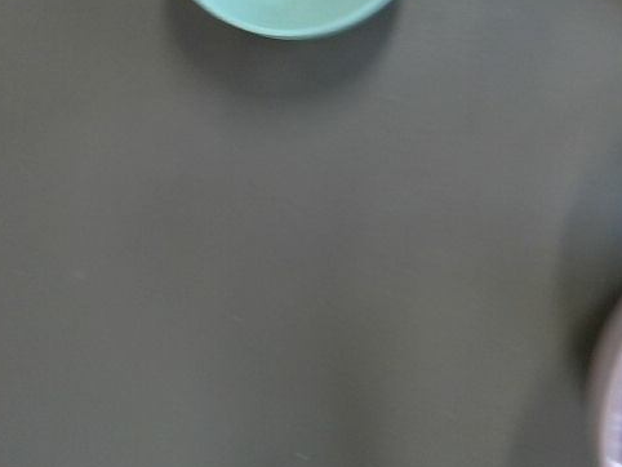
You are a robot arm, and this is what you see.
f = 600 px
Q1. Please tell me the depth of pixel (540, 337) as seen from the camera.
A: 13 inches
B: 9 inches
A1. A: 13 inches

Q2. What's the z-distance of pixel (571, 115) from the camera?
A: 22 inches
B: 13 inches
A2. B: 13 inches

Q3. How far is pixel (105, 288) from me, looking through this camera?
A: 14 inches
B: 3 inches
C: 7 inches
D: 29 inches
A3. A: 14 inches

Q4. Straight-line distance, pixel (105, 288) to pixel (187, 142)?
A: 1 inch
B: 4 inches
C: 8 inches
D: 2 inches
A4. B: 4 inches

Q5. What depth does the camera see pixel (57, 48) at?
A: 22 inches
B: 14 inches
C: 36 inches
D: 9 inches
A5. B: 14 inches

